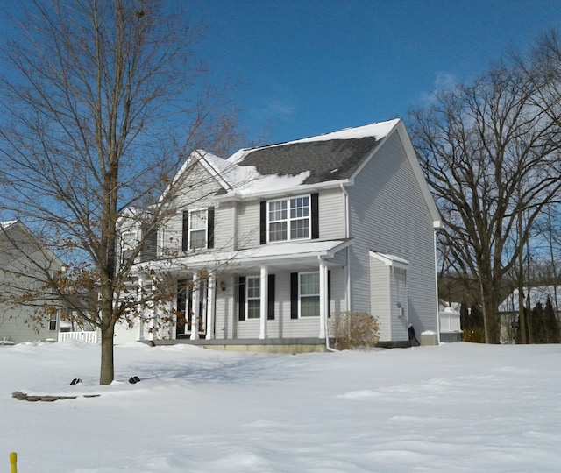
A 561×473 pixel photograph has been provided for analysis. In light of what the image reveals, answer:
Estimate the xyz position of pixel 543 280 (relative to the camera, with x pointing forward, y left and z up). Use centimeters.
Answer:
(5209, -2286, -386)

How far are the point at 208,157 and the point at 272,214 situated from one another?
3540 mm

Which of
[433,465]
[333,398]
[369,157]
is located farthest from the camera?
[369,157]

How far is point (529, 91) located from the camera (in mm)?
27453

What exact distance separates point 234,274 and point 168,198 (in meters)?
10.3

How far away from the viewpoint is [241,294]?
65.7ft

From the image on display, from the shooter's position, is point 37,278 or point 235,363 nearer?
point 37,278

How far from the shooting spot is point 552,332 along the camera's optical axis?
38656 mm

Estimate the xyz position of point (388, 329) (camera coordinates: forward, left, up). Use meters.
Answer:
(19.39, -3.51, -3.03)

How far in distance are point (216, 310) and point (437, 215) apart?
11111mm

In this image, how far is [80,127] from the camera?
9805 millimetres

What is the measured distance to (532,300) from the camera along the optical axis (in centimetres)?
5484

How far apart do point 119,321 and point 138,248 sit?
5.13ft

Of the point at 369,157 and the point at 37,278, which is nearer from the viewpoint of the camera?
the point at 37,278

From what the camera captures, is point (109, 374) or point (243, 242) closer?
point (109, 374)

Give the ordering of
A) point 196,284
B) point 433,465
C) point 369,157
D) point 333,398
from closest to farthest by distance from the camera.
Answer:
point 433,465 → point 333,398 → point 196,284 → point 369,157

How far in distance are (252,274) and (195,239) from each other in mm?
2729

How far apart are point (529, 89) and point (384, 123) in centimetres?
957

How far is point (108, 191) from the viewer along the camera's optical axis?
973 cm

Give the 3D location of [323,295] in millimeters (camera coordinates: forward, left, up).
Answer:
(17359, -1259, -1717)

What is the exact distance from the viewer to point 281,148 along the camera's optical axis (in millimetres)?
23266

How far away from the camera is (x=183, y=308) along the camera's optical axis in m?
20.9

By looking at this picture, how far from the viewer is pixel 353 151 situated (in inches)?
802
